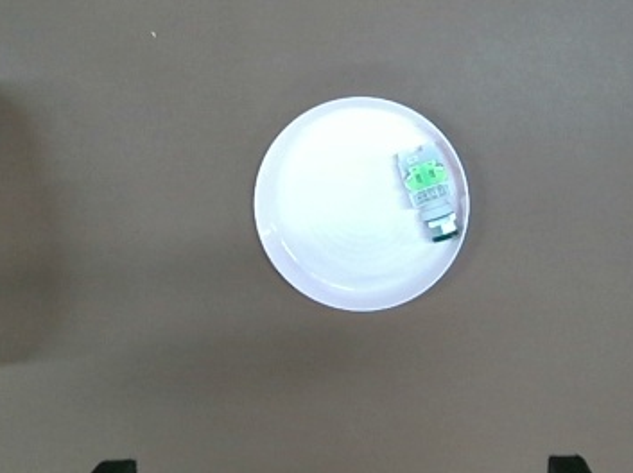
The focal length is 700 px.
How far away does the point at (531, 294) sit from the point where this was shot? Roughly 60.0 cm
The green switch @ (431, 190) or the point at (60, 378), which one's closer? The green switch @ (431, 190)
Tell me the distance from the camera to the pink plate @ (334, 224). Roughly 61.1 cm
